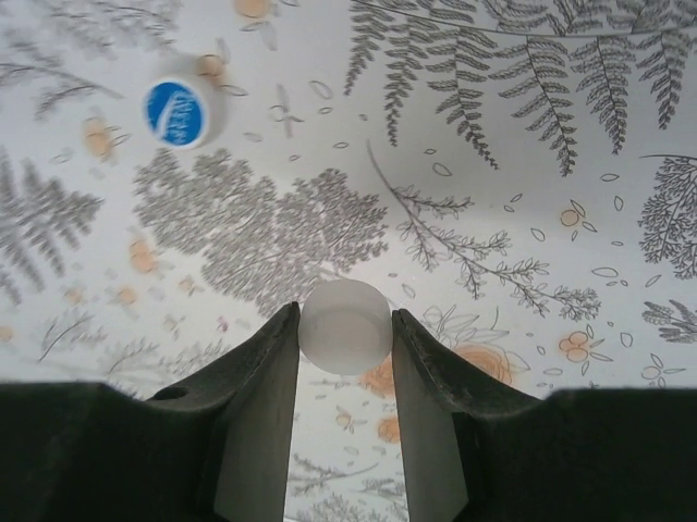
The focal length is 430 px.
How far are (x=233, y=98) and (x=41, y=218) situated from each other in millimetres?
121

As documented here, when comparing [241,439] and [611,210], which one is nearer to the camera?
[241,439]

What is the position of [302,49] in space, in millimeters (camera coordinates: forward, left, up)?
(168, 19, 83)

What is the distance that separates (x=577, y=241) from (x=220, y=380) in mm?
165

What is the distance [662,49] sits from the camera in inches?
6.06

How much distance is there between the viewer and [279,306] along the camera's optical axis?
21.8 centimetres

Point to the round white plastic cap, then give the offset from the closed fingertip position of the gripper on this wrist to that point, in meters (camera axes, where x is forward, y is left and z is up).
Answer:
[345,335], offset (-0.009, 0.000, -0.006)

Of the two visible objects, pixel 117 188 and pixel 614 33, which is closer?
pixel 614 33

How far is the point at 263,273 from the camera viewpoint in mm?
211

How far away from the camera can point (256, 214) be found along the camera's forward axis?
0.199 meters

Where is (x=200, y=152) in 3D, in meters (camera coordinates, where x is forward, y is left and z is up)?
(0.190, 0.067, 0.048)

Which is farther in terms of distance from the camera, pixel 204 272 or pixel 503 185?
pixel 204 272

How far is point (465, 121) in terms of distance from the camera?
0.172 m

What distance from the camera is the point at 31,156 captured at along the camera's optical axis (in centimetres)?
20.1

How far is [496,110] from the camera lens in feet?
0.554

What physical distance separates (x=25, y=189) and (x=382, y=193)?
175 mm

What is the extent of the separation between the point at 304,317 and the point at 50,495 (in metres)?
0.112

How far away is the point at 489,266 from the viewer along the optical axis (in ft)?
0.642
